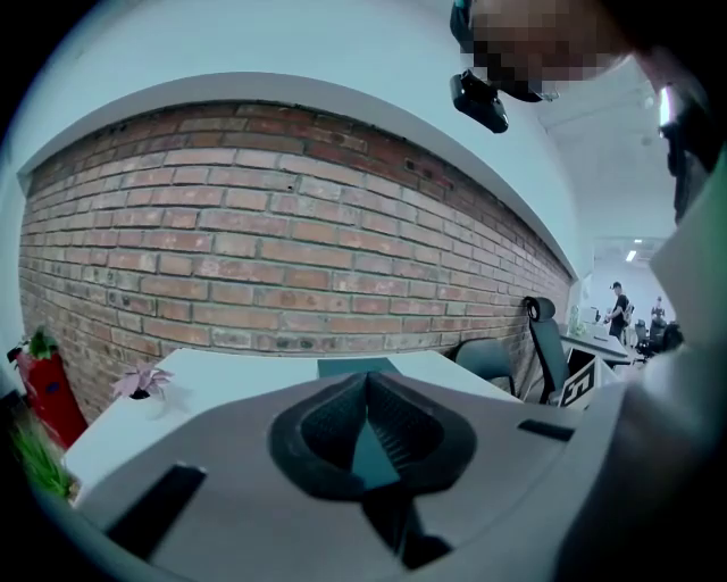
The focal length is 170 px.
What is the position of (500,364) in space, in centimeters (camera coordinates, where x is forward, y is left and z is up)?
(61.7, -61.0, -33.6)

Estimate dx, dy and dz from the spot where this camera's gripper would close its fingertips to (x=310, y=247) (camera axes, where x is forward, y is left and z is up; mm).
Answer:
(295, 141, 159)

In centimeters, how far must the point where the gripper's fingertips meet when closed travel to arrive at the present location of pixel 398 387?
2.7

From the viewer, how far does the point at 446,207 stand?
54.1 centimetres

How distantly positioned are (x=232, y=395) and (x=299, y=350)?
20.2 centimetres

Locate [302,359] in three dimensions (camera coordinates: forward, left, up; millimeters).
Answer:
(416, 162, -183)

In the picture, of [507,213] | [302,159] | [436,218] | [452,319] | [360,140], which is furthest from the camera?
[507,213]

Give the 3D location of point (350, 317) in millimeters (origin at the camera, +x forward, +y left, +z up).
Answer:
(461, 39, -76)

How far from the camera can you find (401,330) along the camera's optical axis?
0.524m

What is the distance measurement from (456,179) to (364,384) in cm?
74.8

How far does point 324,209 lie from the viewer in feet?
1.330

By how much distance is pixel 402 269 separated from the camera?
0.503 m

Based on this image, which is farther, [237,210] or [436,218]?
[436,218]

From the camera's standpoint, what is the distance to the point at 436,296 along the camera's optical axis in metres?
0.562

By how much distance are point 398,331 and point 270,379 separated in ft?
1.220

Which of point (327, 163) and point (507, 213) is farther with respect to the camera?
point (507, 213)

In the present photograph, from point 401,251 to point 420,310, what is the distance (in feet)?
0.666

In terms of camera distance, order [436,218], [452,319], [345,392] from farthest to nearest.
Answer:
[452,319], [436,218], [345,392]

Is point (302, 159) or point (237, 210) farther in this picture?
point (302, 159)

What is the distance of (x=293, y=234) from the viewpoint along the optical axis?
38.7 cm

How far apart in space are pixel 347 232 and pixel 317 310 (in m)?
0.217

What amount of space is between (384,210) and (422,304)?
1.025 feet

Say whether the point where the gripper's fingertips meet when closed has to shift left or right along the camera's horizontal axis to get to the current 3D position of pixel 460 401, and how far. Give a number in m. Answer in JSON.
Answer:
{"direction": "right", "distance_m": 0.036}

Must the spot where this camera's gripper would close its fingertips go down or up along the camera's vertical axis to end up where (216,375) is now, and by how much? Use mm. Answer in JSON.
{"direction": "down", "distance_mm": 122}

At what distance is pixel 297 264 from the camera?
39.8cm

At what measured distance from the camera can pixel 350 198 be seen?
0.424 meters

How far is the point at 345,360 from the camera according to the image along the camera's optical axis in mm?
315
